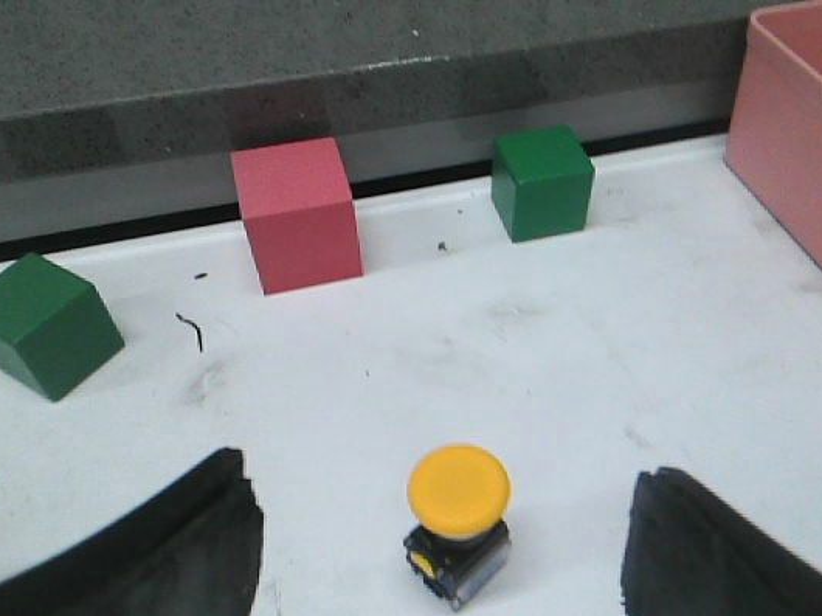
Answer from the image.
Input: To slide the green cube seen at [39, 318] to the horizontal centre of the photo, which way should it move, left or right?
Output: right
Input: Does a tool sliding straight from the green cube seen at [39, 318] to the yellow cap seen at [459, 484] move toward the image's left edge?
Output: no
